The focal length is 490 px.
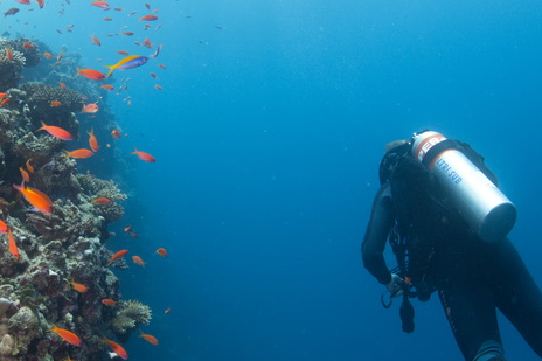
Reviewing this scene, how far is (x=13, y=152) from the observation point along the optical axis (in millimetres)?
7081

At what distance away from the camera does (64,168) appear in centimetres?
756

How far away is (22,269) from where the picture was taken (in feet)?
19.0

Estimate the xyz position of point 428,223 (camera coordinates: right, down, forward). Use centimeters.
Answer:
(202, 62, 728)

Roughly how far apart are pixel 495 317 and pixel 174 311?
1807 cm

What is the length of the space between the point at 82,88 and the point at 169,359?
1511cm

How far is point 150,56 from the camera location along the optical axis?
801cm

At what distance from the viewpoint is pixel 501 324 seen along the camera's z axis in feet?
162

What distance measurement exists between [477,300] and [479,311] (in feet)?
0.43

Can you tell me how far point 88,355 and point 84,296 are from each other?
2.72 feet

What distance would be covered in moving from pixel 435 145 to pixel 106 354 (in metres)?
5.32

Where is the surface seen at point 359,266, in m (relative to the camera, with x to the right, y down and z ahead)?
(11.42, 12.31, 72.22)

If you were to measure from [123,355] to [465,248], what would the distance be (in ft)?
15.5

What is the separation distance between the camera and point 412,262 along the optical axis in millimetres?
7455

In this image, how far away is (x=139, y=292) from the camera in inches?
800

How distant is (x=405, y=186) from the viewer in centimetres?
731

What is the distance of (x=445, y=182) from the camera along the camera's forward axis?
6.88 metres

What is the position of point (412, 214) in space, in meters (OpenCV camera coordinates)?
(1.85, 0.50, 7.38)
